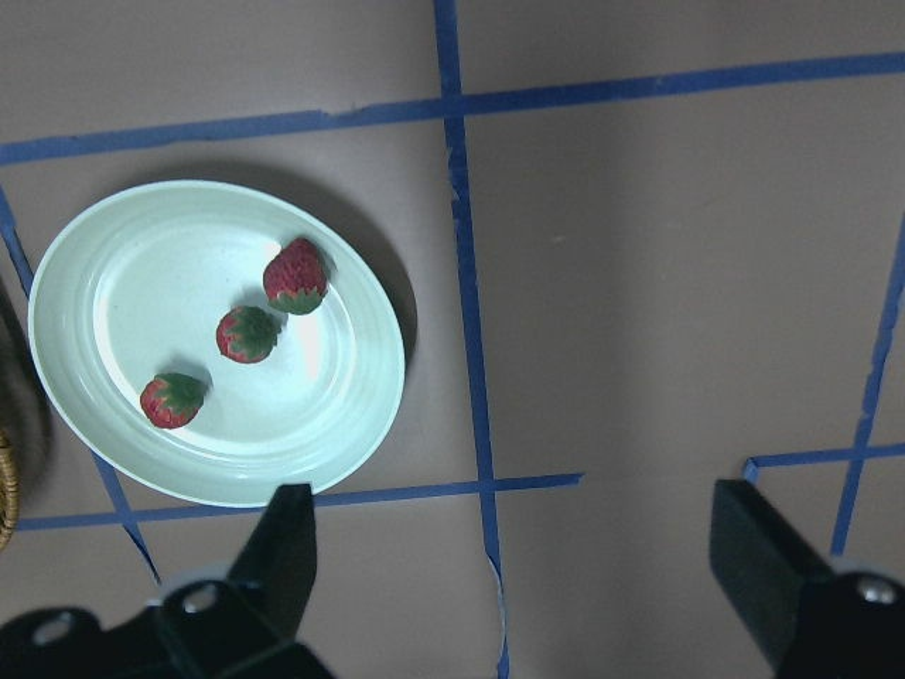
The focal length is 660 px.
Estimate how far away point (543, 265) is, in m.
0.360
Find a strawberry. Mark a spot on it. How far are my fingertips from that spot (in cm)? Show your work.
Where the fingertips would meet: at (511, 498), depth ≈ 15.9 cm
Strawberry: at (293, 275), depth ≈ 32.4 cm
Forward = object depth - fingertip depth = 32.4 - 15.9 = 16.5 cm
Right of the fingertips ≈ -9.5 cm
Down from the fingertips ≈ -6.9 cm
Distance = sqrt(forward^2 + right^2 + down^2) = sqrt(16.5^2 + (-9.5)^2 + (-6.9)^2) = 20.3 cm
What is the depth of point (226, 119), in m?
0.322
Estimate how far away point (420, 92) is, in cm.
31.9
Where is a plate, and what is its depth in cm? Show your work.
Position in the image: (136, 283)
Edge pixels: (30, 343), (402, 343)
Apparent span = 402 - 30 = 372 px
Physical span ≈ 19.4 cm
Depth = focal length * physical span / apparent span = 660 * 19.4 / 372 = 34.4 cm
